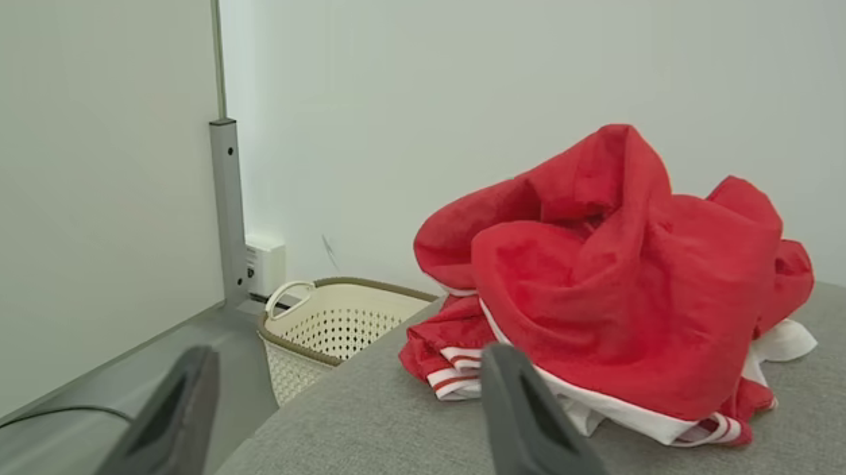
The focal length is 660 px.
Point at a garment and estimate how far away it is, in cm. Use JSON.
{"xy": [638, 281], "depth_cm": 27.4}
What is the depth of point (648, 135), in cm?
69.3
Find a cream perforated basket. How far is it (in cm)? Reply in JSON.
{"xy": [350, 297], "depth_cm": 98.2}
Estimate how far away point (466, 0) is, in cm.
77.0
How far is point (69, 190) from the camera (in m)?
0.80
